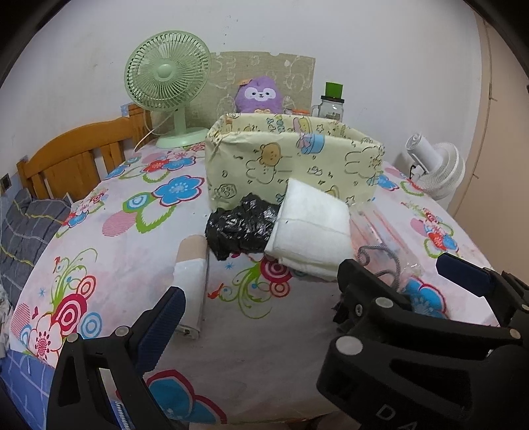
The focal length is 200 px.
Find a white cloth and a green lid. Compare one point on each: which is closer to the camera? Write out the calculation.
White cloth: at (309, 240), depth ≈ 16.1 cm
Green lid: at (333, 90), depth ≈ 45.9 cm
Comparison: 16.1 < 45.9
Closer to the camera: white cloth
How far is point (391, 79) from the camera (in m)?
0.520
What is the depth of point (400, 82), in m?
0.523
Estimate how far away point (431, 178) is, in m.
0.586
